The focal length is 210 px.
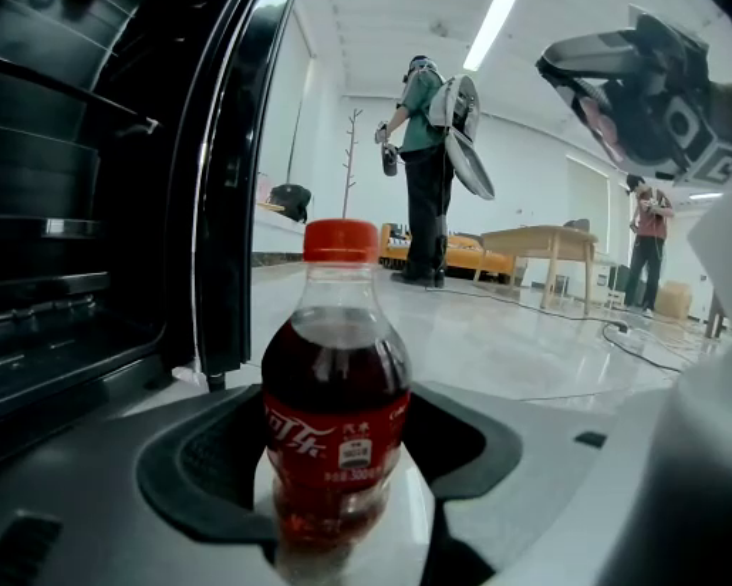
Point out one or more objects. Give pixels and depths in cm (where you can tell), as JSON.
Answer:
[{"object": "light wooden desk", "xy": [536, 242]}, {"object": "red cap", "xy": [341, 242], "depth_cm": 7.4}]

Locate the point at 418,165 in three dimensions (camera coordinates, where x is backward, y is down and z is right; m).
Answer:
(-1.154, -0.749, 0.330)

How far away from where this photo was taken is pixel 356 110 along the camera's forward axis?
1.90 m

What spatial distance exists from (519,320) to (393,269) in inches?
79.00

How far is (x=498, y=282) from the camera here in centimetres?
282.4

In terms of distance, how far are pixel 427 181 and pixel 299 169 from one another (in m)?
1.51

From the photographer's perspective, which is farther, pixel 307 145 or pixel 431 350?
pixel 307 145

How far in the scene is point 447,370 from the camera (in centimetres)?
30.1

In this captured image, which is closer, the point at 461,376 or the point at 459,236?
the point at 461,376

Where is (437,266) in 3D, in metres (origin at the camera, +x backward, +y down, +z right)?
(-1.269, -0.155, 0.428)

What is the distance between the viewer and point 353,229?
76 mm

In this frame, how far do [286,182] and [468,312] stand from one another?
212.4cm

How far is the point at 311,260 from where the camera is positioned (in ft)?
0.25

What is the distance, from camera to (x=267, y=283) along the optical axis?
0.78m

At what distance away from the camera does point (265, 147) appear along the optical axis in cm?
139.1

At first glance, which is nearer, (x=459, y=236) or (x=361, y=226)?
(x=361, y=226)

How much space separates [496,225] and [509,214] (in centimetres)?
30.1

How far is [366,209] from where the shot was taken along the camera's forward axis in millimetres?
3035
